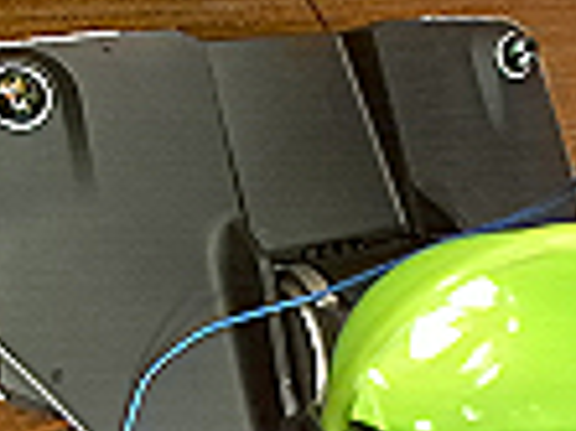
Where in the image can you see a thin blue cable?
(230, 319)

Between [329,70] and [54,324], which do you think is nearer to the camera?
[54,324]

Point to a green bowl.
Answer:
(511,334)

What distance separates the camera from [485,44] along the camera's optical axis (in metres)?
0.584

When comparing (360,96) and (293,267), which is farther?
(360,96)

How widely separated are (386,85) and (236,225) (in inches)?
9.52

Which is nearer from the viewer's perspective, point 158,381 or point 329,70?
point 158,381

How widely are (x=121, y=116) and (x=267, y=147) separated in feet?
0.503

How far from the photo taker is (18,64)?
1.252ft

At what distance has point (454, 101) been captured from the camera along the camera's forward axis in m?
0.557

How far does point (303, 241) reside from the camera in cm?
48.2

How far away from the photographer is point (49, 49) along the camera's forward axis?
39.9 cm

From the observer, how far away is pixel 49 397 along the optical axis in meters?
0.345

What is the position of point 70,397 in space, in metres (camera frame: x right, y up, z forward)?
(-0.171, -0.143, 0.350)

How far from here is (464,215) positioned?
0.531 metres

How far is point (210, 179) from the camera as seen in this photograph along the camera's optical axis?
425mm

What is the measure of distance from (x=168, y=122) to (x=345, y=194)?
0.661 feet

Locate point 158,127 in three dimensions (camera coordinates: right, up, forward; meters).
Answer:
(-0.118, 0.080, 0.421)

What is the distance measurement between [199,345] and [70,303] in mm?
112
